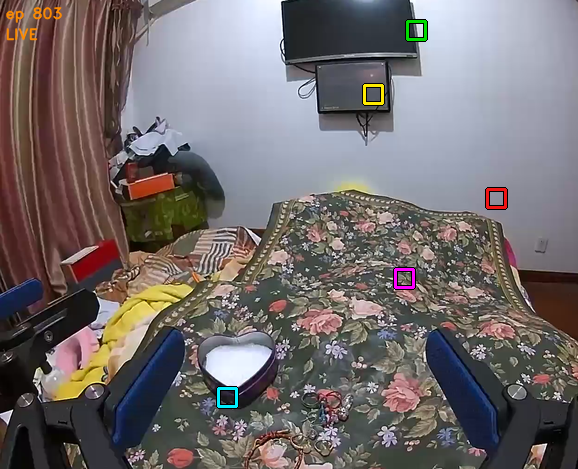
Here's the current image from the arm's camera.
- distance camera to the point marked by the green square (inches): 46.3
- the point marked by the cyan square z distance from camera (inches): 11.2
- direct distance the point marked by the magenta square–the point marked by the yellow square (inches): 45.6
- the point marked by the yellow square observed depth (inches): 52.8
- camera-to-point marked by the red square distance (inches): 52.7
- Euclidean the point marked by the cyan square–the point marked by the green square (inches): 69.7
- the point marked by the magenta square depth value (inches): 22.0
